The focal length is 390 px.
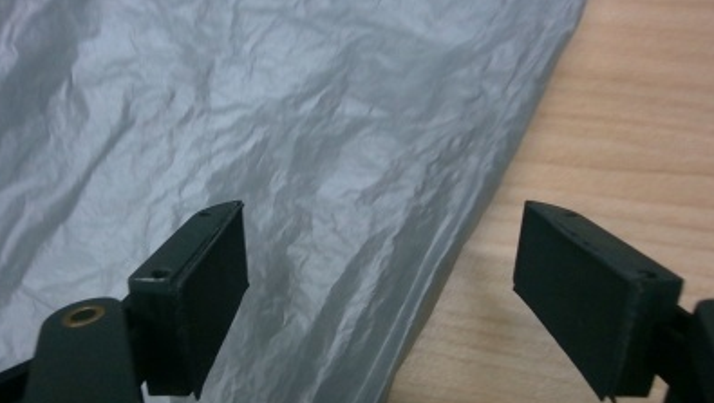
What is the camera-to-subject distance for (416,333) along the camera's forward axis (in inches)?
6.49

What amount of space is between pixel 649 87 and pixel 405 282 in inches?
5.60

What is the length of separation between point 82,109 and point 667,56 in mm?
287

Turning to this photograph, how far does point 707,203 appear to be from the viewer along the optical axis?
0.548 ft

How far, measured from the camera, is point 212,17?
0.666 feet

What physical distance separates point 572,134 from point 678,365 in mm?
137

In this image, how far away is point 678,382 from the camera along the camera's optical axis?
6.4 centimetres

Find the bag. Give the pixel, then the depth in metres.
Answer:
(239, 129), 0.185 metres

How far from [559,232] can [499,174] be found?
0.09 metres

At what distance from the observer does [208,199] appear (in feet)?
0.58

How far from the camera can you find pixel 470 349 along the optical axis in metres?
0.17

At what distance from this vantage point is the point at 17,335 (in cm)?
17.3

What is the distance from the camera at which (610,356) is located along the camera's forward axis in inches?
2.81

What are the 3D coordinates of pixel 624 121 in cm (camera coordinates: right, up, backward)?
(12.0, 3.6, -17.8)

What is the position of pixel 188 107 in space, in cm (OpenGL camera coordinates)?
(-8.4, 4.7, -19.4)

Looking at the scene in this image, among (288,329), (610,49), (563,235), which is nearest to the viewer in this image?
(563,235)

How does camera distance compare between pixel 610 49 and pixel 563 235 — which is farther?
pixel 610 49
